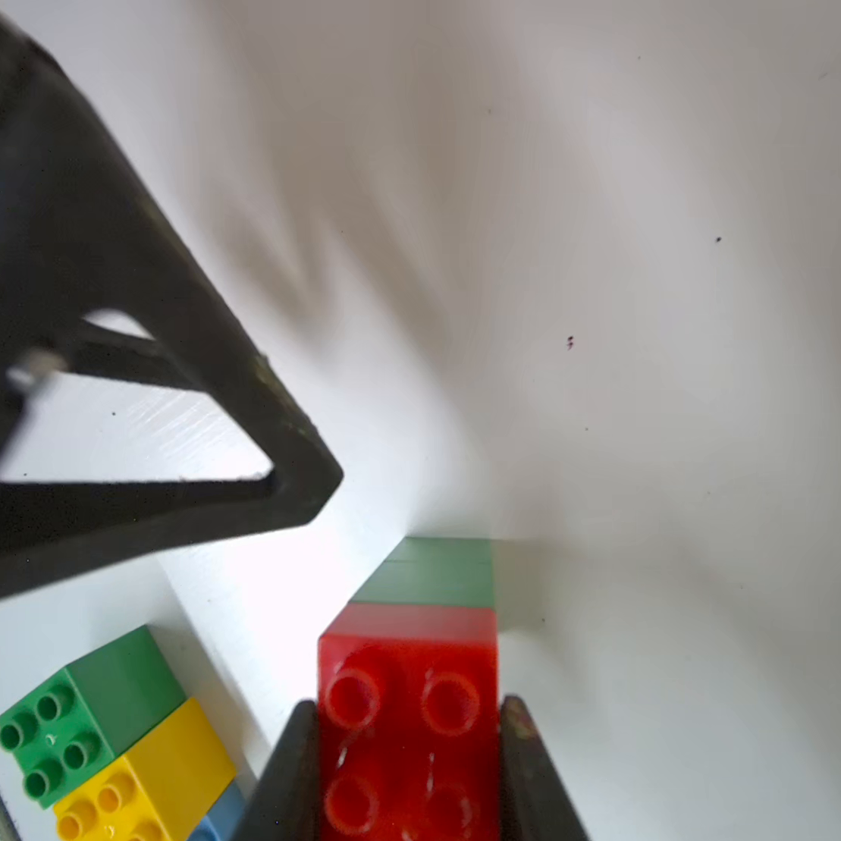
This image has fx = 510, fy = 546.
Suppose I mirror this picture across its horizontal axis. Would the green brick @ (113, 693) then appear on the right or left?
Left.
If the green brick @ (113, 693) were moved slightly leftward in the frame, would it get farther from the glossy red studded oblong brick @ (406, 661) in the image?
Yes.
If a background remover erased everything farther away than the nearer of the green brick @ (113, 693) and the glossy red studded oblong brick @ (406, 661), would the green brick @ (113, 693) survive?
No.
